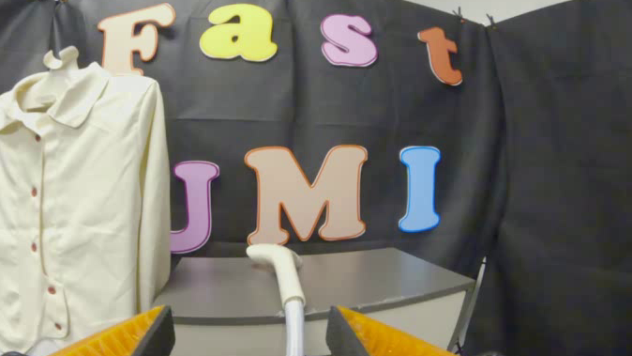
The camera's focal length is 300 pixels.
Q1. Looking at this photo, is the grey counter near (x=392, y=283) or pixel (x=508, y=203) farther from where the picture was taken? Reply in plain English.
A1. Comparing pixel (x=508, y=203) and the grey counter near (x=392, y=283), the more distant object is pixel (x=508, y=203).

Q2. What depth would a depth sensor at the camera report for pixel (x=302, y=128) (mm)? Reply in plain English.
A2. In this image, the depth of pixel (x=302, y=128) is roughly 852 millimeters.

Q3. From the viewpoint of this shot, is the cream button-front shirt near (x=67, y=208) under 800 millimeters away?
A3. Yep.

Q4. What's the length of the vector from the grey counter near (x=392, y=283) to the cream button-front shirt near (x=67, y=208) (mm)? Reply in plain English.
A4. The direct distance between the grey counter near (x=392, y=283) and the cream button-front shirt near (x=67, y=208) works out to 549 millimeters.

